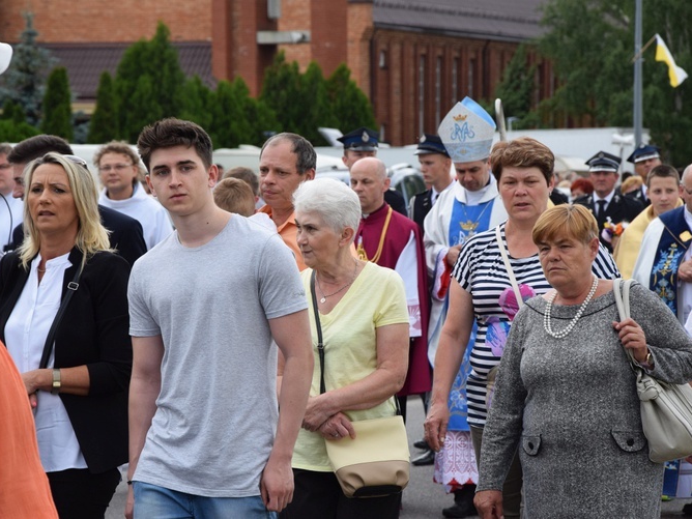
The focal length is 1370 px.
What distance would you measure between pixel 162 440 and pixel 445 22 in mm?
76564

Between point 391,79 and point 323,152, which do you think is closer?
point 323,152

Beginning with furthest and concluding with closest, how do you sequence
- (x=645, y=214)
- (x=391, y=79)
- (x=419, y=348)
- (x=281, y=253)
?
(x=391, y=79) > (x=645, y=214) > (x=419, y=348) > (x=281, y=253)

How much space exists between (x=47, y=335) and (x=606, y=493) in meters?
2.16

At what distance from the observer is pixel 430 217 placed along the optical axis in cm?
936

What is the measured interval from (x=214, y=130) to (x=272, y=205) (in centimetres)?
3820

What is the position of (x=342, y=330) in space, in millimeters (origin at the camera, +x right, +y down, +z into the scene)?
(-14, 274, 5234)

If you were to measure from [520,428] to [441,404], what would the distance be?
0.57 m

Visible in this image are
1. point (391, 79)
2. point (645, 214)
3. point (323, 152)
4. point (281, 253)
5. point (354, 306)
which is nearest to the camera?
point (281, 253)

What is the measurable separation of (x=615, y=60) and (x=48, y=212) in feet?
171

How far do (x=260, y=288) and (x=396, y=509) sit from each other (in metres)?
1.30

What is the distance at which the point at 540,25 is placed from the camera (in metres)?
60.7

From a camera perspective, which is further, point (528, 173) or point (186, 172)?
point (528, 173)

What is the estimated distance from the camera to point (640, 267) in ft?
30.1

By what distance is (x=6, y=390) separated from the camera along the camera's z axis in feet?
9.32

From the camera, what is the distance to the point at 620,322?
4.74 m

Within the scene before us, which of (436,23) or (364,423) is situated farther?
(436,23)

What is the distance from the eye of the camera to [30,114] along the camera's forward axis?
4830 cm

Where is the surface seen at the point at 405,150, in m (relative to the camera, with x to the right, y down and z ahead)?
(1.55, -2.83, 35.59)

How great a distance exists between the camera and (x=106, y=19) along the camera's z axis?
71053 millimetres

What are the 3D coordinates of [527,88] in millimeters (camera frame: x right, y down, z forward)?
(10443, -9819, 78508)

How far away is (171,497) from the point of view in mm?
4394

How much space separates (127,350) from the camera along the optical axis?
5.30 meters
